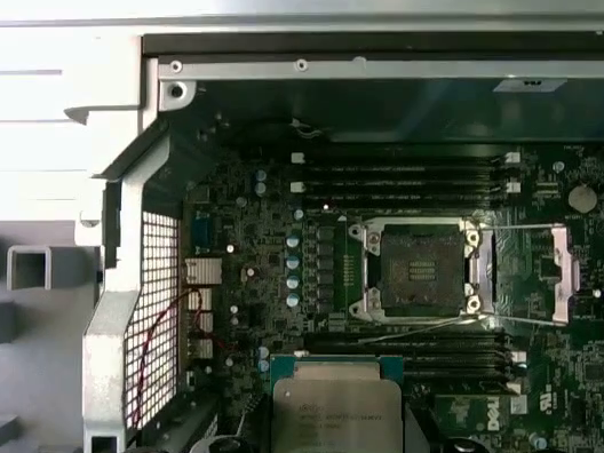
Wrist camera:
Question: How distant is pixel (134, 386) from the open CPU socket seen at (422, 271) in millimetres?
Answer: 203mm.

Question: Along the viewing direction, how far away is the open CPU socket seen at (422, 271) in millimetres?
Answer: 320mm.

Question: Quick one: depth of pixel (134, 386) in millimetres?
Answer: 203mm.

